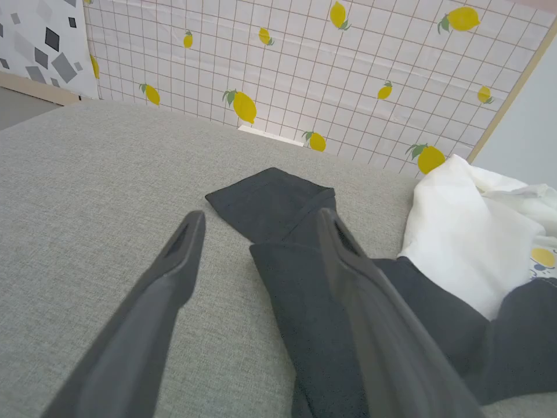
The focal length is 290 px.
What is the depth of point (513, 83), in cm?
64.6
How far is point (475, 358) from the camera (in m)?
0.175
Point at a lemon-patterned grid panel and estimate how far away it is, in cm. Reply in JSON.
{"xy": [315, 69], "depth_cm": 76.6}
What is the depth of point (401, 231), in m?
0.277
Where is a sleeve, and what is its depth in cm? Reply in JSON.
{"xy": [280, 204], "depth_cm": 27.9}
